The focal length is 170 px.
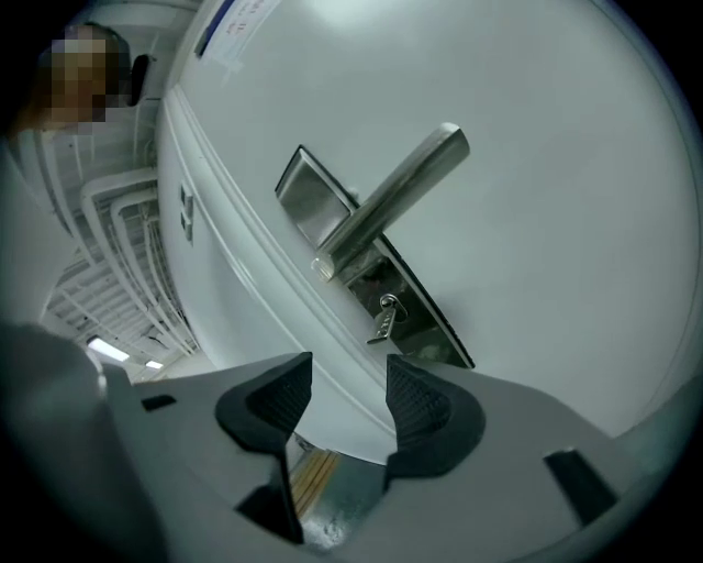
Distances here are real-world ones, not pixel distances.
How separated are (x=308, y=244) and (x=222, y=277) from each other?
1.135 feet

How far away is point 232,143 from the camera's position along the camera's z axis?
0.646 feet

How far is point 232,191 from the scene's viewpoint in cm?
23.2

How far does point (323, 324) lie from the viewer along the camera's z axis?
0.807ft

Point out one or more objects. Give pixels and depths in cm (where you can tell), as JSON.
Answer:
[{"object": "white door", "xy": [571, 220]}, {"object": "small silver key", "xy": [386, 318]}, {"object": "lever handle", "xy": [392, 199], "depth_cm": 8.0}, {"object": "steel plate", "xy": [310, 197], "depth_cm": 16.5}]

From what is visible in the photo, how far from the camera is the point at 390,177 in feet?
0.25

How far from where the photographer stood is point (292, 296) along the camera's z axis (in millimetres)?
246

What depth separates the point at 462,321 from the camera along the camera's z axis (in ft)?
0.49

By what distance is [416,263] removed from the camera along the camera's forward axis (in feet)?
0.50

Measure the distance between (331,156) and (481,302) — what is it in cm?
20.8

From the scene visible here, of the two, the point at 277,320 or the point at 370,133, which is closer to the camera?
the point at 370,133

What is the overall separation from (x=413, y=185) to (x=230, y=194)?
12.11 inches

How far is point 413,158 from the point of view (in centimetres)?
6.7

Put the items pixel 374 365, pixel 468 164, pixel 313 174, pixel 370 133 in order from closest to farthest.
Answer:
pixel 468 164
pixel 370 133
pixel 313 174
pixel 374 365

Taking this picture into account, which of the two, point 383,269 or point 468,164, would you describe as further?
point 383,269

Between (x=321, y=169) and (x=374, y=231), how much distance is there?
0.350 ft

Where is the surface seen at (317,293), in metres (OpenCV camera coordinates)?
(-0.046, 0.024, 0.231)

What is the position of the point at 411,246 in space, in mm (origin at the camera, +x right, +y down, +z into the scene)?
(57, -28, 148)
